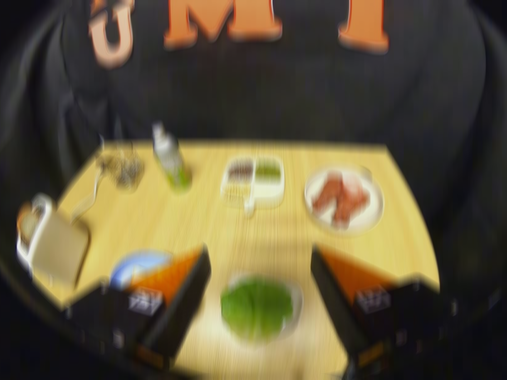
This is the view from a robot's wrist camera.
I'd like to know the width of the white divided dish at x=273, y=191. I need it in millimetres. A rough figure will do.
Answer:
162 millimeters.
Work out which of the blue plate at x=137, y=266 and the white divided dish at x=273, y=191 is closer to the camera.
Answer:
The blue plate.
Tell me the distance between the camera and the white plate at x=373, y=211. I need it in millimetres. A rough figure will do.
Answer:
409 millimeters.
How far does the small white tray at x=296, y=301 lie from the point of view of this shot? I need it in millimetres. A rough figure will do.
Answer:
279 millimeters.
